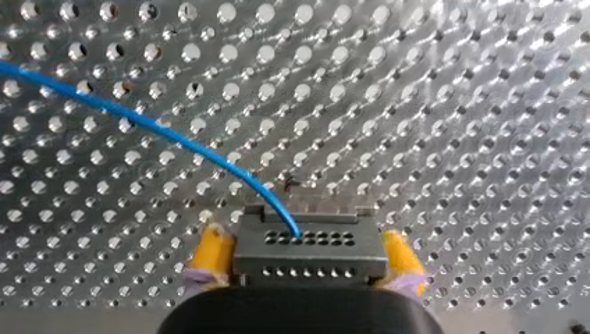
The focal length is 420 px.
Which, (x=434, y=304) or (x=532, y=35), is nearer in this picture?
(x=532, y=35)

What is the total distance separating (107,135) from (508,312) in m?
0.296

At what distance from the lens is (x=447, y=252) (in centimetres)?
28.1

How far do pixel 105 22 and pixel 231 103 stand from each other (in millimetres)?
76

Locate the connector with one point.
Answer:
(311,241)

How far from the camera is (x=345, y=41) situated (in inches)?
8.81

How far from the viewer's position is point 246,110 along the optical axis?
0.240 m

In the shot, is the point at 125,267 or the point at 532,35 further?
the point at 125,267

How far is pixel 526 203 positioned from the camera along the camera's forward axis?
26.7cm

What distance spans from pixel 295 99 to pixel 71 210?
15.8cm

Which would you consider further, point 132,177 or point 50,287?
point 50,287

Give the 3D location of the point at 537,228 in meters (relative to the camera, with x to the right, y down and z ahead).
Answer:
(0.158, 0.033, 0.275)

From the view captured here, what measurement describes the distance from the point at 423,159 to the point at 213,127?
0.127 metres

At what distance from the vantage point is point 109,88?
9.16 inches

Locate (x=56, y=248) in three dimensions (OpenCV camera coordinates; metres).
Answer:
(-0.158, 0.046, 0.276)

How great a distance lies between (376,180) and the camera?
259 mm

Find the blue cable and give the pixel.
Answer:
[176, 135]

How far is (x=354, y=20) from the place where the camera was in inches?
8.64

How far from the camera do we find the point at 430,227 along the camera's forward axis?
0.897 ft
